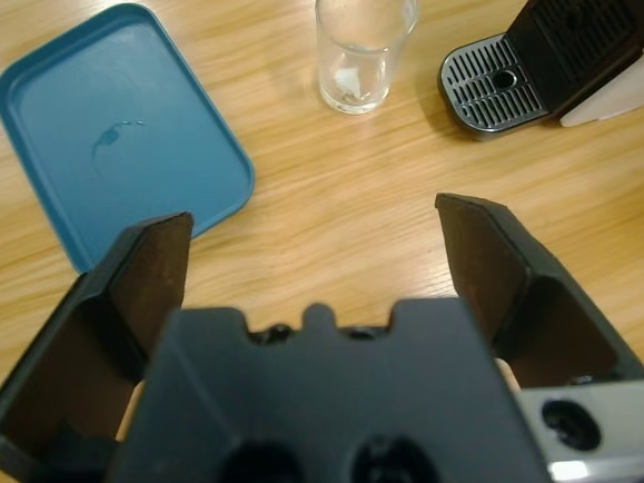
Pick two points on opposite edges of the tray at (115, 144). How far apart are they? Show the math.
Real span ≈ 17.2 cm
Edges: (33, 190), (204, 92)
Apparent span = √((204 − 33)² + (190 − 92)²) = 197 px
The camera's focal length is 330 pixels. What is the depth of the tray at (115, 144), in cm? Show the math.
Depth = focal length × real span / apparent span = 330 × 17.2 / 197 = 28.8 cm
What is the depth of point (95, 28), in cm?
31.3
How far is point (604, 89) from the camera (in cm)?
24.0
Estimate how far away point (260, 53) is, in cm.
31.6
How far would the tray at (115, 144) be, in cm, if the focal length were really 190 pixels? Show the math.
Depth = focal length × real span / apparent span = 190 × 17.2 / 197 = 16.6 cm
